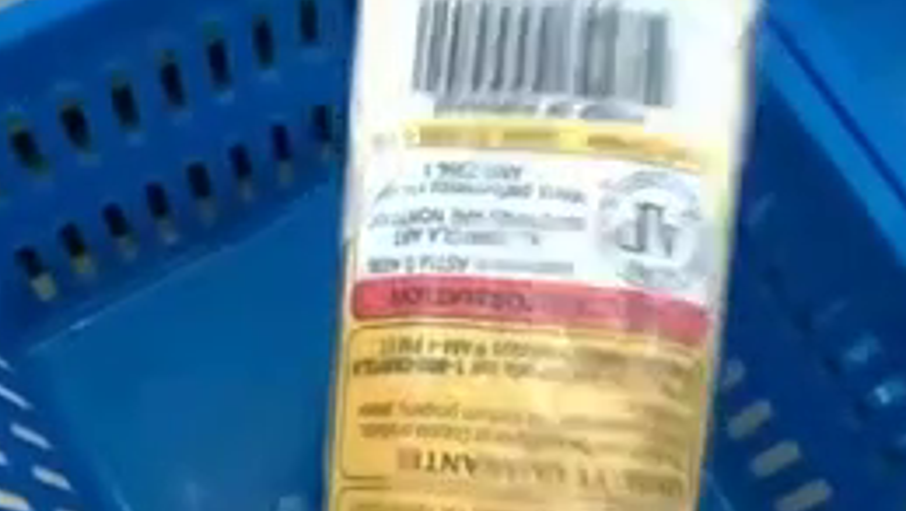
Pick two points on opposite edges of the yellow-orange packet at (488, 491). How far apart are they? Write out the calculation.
True size ≈ 3.0 cm
Edges: (325, 479), (698, 507)
Size in pixels = √((698 − 325)² + (507 − 479)²) = 374 px
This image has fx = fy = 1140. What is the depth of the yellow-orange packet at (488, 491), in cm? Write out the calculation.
Depth = focal length × true size ÷ size in pixels = 1140 × 3.0 ÷ 374 = 9.1 cm
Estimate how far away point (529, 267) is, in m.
0.087
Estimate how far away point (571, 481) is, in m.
0.088
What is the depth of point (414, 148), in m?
0.089
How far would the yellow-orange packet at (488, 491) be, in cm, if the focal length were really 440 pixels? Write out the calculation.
Depth = focal length × true size ÷ size in pixels = 440 × 3.0 ÷ 374 = 3.5 cm
